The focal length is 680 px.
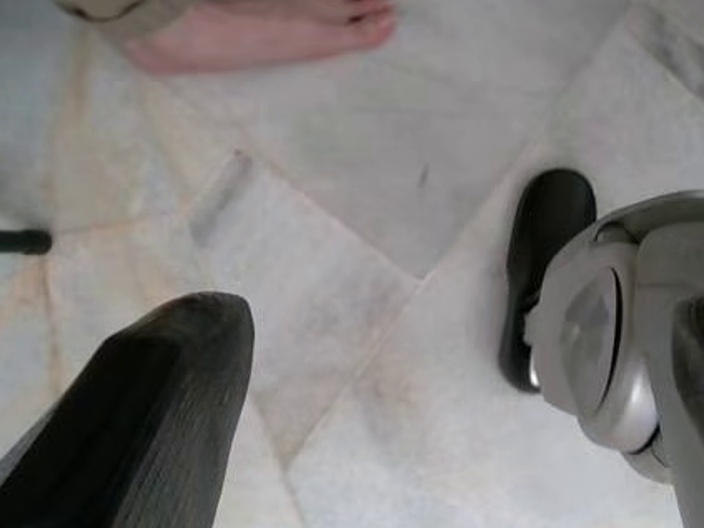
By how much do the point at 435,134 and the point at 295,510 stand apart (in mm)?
374

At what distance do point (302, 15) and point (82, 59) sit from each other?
224 mm

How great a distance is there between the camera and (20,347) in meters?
0.682

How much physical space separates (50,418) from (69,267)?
0.647 meters

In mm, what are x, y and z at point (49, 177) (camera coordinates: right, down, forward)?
(-286, -82, 668)

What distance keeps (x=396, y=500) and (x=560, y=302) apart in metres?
0.363

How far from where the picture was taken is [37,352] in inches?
26.82

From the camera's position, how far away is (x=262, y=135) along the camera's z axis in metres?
0.637

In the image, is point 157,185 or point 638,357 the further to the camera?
point 157,185

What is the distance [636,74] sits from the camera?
584 mm

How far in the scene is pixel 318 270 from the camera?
63.3 centimetres

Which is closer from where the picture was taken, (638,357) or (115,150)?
(638,357)

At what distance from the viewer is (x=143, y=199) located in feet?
2.149

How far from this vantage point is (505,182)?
0.607 meters

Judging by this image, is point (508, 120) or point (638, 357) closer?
point (638, 357)

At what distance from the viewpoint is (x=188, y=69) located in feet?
1.964

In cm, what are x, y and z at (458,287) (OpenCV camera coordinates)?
(9.9, 2.2, 61.5)

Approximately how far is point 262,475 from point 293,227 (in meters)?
0.234

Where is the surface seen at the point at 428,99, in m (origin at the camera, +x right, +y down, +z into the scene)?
(0.071, -0.151, 0.614)

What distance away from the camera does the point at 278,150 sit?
635 mm
